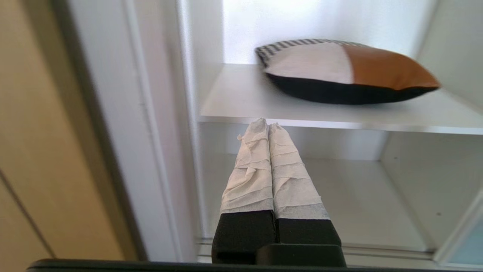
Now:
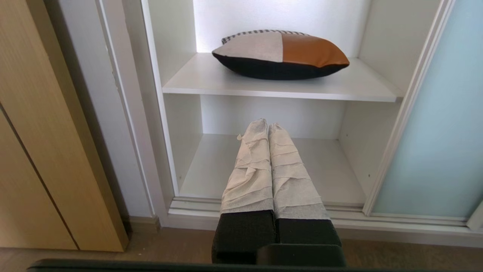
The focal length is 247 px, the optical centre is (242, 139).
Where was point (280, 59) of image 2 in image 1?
[350, 81]
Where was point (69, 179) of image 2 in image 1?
[80, 239]
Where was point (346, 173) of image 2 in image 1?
[400, 206]
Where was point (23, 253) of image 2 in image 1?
out of view
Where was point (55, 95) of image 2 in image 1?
[66, 140]
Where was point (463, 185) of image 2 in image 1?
out of view
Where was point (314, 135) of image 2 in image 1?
[353, 156]
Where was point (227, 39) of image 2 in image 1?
[264, 49]
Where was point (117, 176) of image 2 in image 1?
[139, 225]
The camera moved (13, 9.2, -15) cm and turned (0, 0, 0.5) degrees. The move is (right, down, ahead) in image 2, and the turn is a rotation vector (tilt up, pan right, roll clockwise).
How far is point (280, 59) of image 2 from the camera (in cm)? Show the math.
In image 1: (350, 81)
Lens distortion: small
Corrected for the turn = (350, 81) rotated by (0, 0, -0.5) degrees = (349, 80)
Disparity in x = 349 - 280 = 69 px
Pixels from centre = 349 - 242 = 107 px
Depth = (focal length × move right - pixels from centre × move ahead) / disparity = (247 × 13 - 107 × (-15)) / 69 = (3211 - (-1605)) / 69 = 4816 / 69 = 69.8 cm
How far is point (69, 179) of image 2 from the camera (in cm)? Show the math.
In image 1: (80, 239)
Lens distortion: small
Corrected for the turn = (80, 239) rotated by (0, 0, -0.5) degrees = (81, 240)
Disparity in y = 240 - 179 = 61 px
Pixels from centre = 240 - 139 = 101 px
Depth = (focal length × move down - pixels from centre × move ahead) / disparity = (247 × 9.2 - 101 × (-15)) / 61 = (2272.4 - (-1515)) / 61 = 3787.4 / 61 = 62.1 cm
